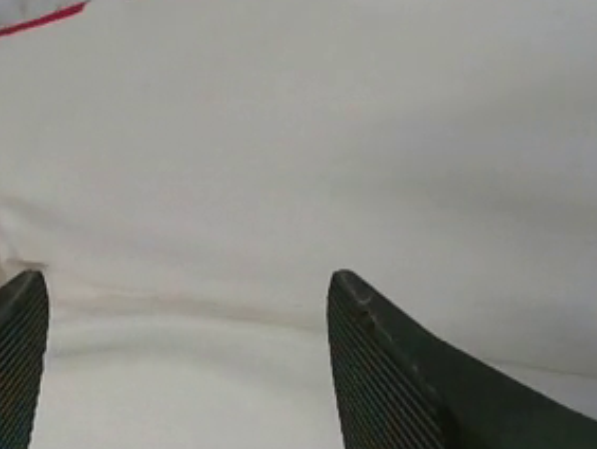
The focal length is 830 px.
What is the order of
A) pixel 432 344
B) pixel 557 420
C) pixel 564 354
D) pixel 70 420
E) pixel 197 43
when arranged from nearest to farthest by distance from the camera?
pixel 557 420, pixel 432 344, pixel 564 354, pixel 197 43, pixel 70 420

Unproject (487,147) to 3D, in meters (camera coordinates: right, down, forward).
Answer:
(0.046, -0.019, 0.212)

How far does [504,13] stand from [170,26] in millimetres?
143

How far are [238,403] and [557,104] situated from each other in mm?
138

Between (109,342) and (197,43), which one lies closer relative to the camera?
(197,43)

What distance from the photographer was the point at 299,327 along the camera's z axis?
10.04 inches

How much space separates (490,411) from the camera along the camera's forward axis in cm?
8.9

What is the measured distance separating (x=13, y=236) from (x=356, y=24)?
22.5 centimetres

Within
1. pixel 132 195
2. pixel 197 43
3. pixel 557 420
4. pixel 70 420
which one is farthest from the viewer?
pixel 70 420

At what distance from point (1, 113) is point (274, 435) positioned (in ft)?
0.789

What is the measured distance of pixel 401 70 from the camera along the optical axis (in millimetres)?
232

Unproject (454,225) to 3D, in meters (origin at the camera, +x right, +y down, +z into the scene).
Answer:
(0.039, 0.000, 0.218)

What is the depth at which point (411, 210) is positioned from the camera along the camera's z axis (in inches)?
8.95

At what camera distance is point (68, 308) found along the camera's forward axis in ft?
1.156

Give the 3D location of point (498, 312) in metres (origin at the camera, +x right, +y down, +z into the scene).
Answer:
(0.047, 0.021, 0.208)

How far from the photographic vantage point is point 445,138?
0.221 m

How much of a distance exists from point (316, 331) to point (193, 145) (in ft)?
0.284

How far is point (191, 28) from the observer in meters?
0.300

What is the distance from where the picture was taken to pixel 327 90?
9.89 inches

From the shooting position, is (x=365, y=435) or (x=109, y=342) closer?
(x=365, y=435)

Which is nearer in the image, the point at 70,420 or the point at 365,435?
the point at 365,435

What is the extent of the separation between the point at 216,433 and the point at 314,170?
0.096m

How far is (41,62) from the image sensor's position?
0.383 metres
